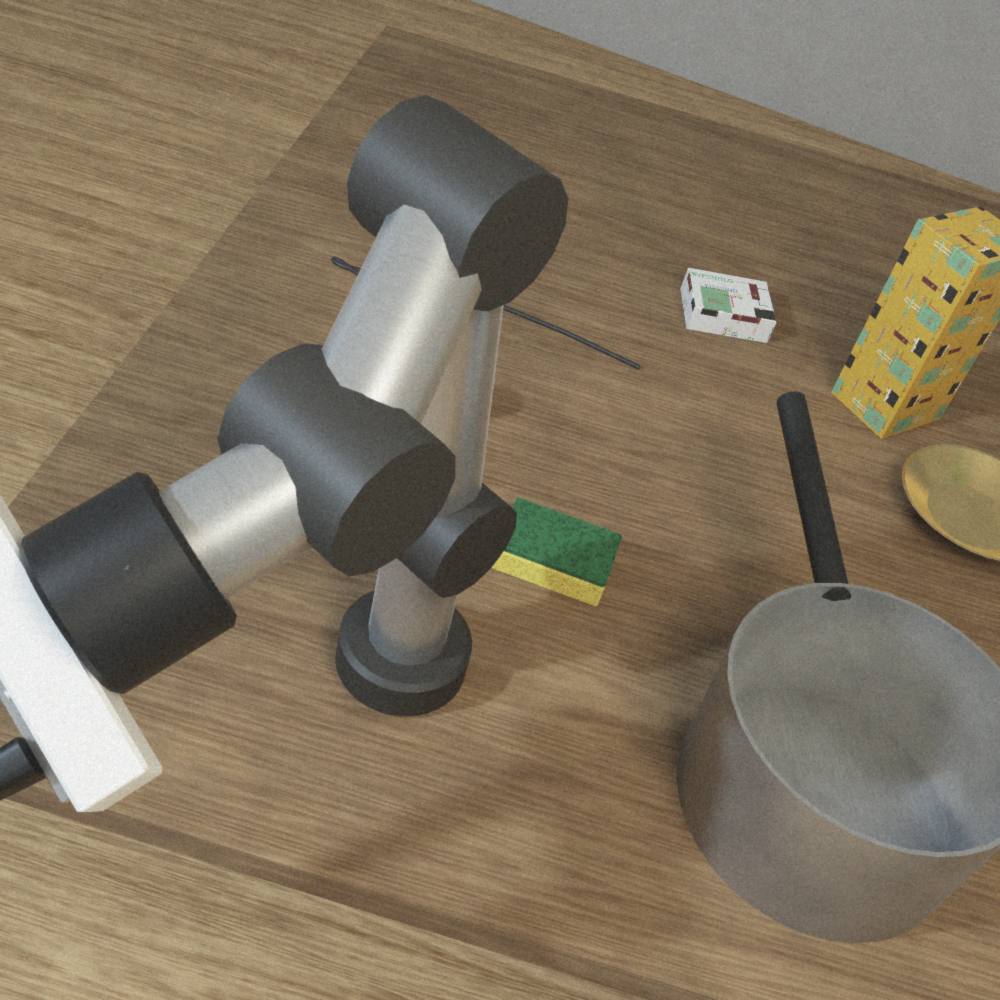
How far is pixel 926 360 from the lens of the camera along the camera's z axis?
1049 millimetres

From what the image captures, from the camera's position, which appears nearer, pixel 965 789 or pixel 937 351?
pixel 965 789

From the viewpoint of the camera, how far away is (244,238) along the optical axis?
1144 millimetres

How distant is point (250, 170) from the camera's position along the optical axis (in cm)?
289.9

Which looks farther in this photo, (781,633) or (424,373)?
(781,633)

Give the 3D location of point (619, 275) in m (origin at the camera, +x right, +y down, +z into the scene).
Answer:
(0.124, -0.232, 1.227)

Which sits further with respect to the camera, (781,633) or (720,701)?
(781,633)

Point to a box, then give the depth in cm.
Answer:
(727, 305), 117.5 cm

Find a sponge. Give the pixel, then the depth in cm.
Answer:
(559, 552), 88.8 cm

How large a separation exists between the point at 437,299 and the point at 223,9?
337.1cm

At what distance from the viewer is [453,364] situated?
1.919ft

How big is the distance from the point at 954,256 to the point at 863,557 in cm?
26.4

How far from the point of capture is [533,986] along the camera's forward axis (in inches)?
62.98

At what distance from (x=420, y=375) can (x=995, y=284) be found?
2.312 ft

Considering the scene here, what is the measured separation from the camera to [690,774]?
2.525 ft

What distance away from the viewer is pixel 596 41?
3.812 meters

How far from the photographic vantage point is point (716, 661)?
88.0cm

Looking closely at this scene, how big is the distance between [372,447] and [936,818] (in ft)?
1.796

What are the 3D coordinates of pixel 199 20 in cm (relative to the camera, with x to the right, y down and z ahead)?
(-86.4, -137.8, 340.9)
